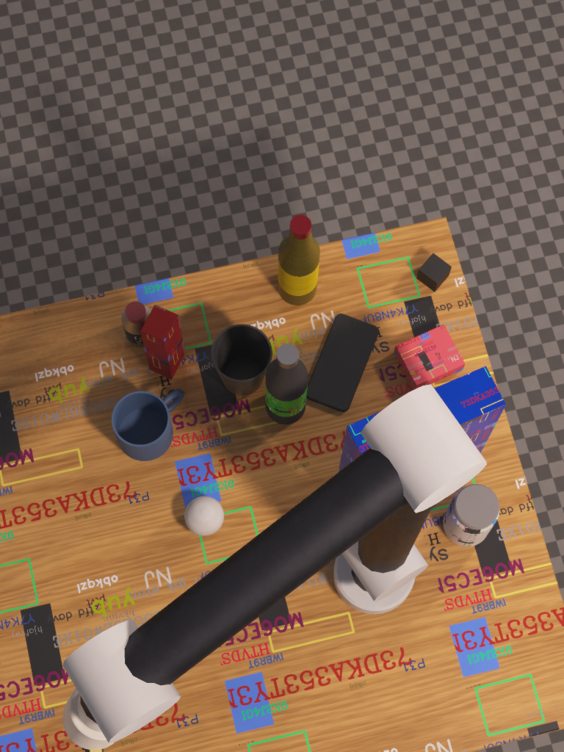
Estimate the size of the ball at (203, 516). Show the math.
Real size ≈ 5.5 cm
Edges: (184, 516), (223, 516)
Size in pixels = 223 - 184 = 39 px
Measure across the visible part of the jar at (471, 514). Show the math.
Real size ≈ 6.5 cm
Edges: (451, 501), (491, 528)
Size in pixels = sqrt((491 - 451)^2 + (528 - 501)^2) = 48 px
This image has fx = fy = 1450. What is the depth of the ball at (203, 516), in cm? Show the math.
Depth = focal length * real size / size in pixels = 1450 * 5.5 / 39 = 204.5 cm
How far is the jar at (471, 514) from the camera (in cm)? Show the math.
Depth = focal length * real size / size in pixels = 1450 * 6.5 / 48 = 196.4 cm
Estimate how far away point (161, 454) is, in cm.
213.0
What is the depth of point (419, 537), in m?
2.100
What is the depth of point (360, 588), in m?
2.040
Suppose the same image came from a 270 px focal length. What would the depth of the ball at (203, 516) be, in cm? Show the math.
Depth = focal length * real size / size in pixels = 270 * 5.5 / 39 = 38.1 cm
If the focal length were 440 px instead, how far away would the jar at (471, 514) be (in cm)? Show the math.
Depth = focal length * real size / size in pixels = 440 * 6.5 / 48 = 59.6 cm
